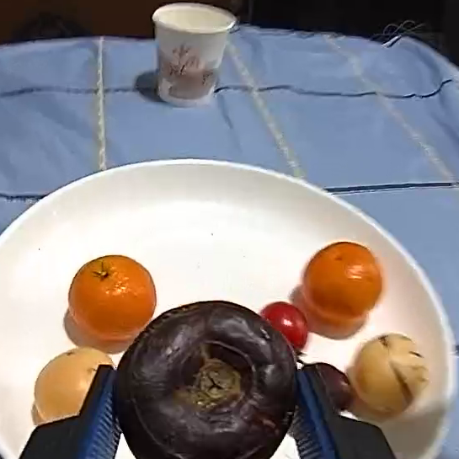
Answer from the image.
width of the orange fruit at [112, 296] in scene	4 centimetres
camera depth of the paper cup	42 centimetres
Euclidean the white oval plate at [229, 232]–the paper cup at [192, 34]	19 centimetres
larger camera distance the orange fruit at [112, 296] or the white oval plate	The white oval plate
